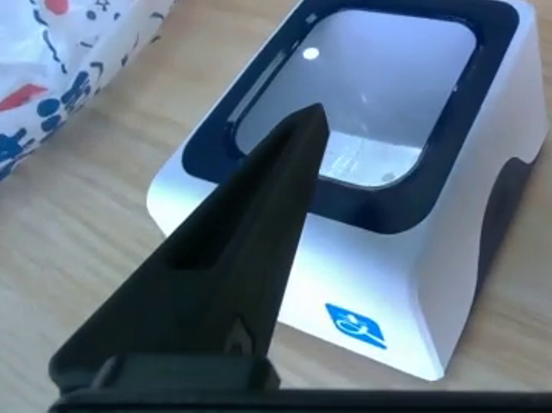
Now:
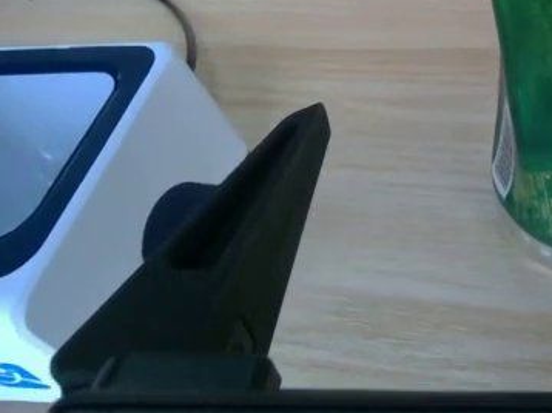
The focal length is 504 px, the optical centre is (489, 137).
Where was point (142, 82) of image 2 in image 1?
[511, 40]
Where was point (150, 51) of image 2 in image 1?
[512, 8]
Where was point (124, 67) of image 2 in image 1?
[485, 21]
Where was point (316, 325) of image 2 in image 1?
out of view
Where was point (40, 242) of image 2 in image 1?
[430, 201]
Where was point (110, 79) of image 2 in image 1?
[469, 32]
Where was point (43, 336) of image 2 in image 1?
[422, 302]
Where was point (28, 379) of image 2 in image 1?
[372, 336]
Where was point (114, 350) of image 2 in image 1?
on the gripper
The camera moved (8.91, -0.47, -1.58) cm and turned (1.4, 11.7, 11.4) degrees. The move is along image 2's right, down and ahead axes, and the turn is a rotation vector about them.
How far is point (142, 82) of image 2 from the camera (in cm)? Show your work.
Same point in image 1: (511, 40)
Lens distortion: small
With the camera's turn undone = (511, 40) rotated by (-1.4, -11.7, -11.4) degrees = (389, 59)
Disparity in x = 389 − 142 = 247 px
Pixels from centre = 389 − 489 = -100 px
Depth = (focal length × move right − pixels from centre × move ahead) ÷ disparity = (504 × 8.91 − (-100) × (-1.58)) ÷ 247 = (4490.64 − 158) ÷ 247 = 4332.64 ÷ 247 = 17.5 cm
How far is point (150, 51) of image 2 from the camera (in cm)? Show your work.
Same point in image 1: (512, 8)
Lens distortion: small
With the camera's turn undone = (512, 8) rotated by (-1.4, -11.7, -11.4) degrees = (384, 27)
Disparity in x = 384 − 150 = 234 px
Pixels from centre = 384 − 489 = -105 px
Depth = (focal length × move right − pixels from centre × move ahead) ÷ disparity = (504 × 8.91 − (-105) × (-1.58)) ÷ 234 = (4490.64 − 165.9) ÷ 234 = 4324.74 ÷ 234 = 18.5 cm
